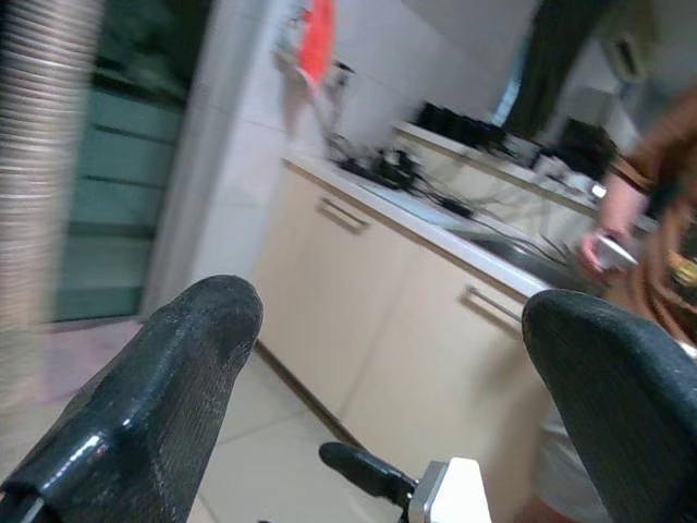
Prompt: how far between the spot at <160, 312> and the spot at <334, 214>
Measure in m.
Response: The distance of the spot at <160, 312> from the spot at <334, 214> is about 1.209 m.

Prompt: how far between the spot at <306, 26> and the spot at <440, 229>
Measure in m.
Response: The distance of the spot at <306, 26> from the spot at <440, 229> is about 0.613 m.

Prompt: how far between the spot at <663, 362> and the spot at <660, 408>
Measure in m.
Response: The distance of the spot at <663, 362> from the spot at <660, 408> is about 0.007 m.

